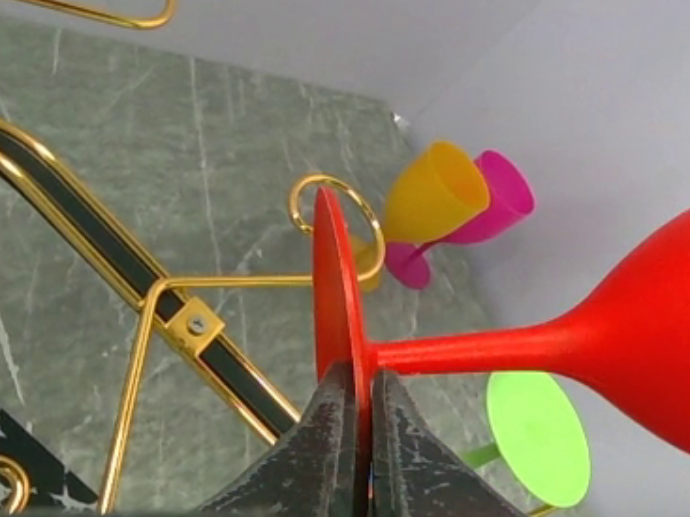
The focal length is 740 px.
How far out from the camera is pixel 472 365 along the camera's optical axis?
0.531 ft

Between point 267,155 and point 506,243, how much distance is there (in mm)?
352

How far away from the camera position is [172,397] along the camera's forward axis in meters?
0.577

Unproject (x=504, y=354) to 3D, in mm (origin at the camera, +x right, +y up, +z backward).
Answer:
(36, -21, -162)

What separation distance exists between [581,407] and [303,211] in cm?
42.3

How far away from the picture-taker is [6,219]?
57.1 cm

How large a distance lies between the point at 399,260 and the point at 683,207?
0.326 m

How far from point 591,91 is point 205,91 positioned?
45.8 centimetres

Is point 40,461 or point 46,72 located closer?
point 40,461

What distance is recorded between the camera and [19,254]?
562 millimetres

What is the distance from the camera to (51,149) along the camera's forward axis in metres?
0.636

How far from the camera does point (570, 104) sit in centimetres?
91.3

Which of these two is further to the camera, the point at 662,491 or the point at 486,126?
the point at 486,126

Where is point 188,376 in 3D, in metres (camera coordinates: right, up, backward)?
(-0.126, -0.096, -0.598)

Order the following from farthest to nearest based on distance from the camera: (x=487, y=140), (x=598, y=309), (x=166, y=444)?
(x=487, y=140)
(x=166, y=444)
(x=598, y=309)

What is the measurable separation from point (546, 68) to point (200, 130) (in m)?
0.451

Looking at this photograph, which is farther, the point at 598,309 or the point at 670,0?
the point at 670,0

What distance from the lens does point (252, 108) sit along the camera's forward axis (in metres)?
0.850

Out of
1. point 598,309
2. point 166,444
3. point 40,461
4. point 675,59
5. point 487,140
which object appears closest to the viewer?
point 598,309

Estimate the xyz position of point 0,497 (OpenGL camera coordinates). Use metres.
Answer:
(-0.206, -0.144, -0.441)

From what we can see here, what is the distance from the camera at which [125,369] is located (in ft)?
1.852

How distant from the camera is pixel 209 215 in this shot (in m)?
0.712

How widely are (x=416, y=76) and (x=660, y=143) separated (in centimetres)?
34.0
